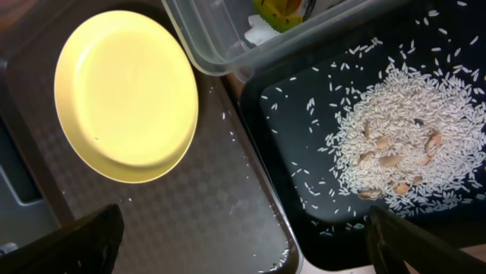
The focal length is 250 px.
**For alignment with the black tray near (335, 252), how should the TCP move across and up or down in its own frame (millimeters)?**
Right: 95mm, down: 138mm.

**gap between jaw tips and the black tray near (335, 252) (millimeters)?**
198mm.

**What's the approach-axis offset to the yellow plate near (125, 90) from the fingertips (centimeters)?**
20.8cm.

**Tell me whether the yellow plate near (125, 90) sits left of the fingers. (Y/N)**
Y.

